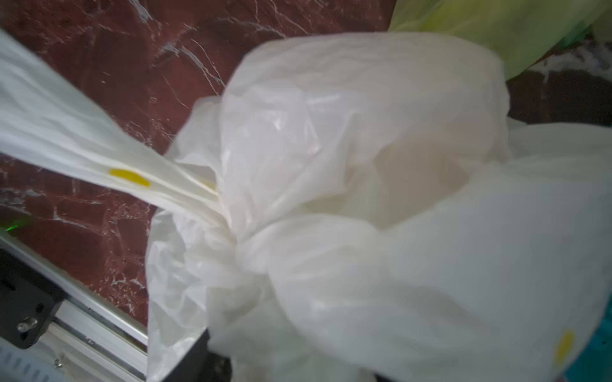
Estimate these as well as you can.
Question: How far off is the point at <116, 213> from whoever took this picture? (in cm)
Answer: Around 20.6 centimeters

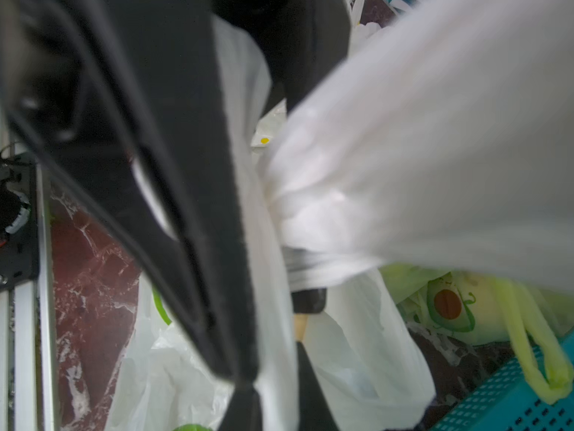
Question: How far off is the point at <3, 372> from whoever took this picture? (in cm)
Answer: Around 28.5 centimeters

